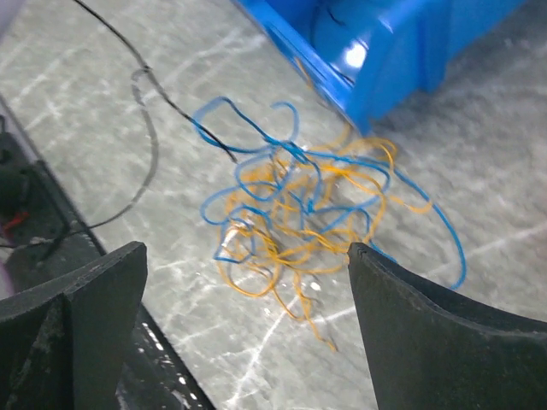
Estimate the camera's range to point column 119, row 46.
16.9 inches.
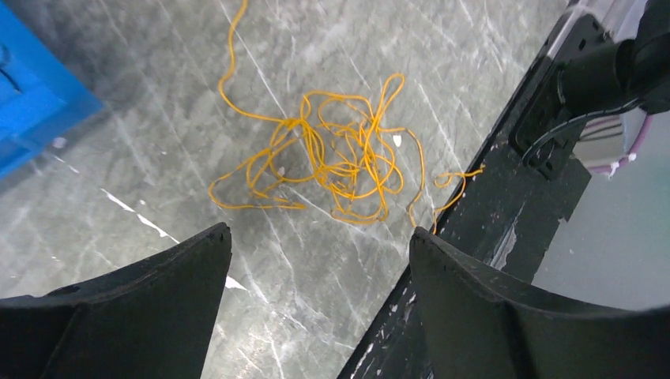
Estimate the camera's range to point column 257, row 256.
9.9 inches.
